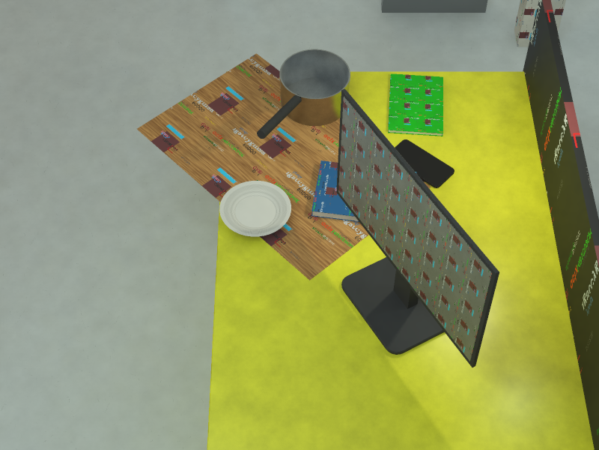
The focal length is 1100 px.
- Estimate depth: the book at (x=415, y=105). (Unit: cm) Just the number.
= 269
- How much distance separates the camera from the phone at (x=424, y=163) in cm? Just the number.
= 258
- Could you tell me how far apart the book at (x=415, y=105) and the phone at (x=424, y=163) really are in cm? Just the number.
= 19
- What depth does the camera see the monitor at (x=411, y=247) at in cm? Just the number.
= 215
